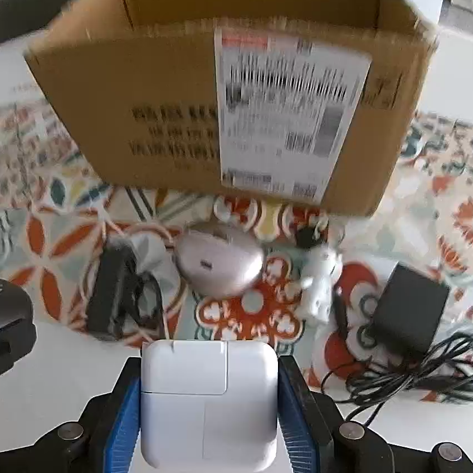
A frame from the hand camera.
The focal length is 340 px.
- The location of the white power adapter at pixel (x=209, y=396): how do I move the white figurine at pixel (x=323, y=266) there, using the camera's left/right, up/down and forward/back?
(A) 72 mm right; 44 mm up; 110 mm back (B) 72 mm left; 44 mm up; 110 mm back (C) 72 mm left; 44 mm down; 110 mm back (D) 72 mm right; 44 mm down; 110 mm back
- (C)
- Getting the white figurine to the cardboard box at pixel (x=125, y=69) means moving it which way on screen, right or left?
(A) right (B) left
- (B)
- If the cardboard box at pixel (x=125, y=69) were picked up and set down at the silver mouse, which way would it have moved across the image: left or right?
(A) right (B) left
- (A)
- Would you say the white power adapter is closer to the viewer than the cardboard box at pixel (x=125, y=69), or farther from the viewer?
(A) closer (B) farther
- (A)
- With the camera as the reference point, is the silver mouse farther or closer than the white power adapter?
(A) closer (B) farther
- (B)
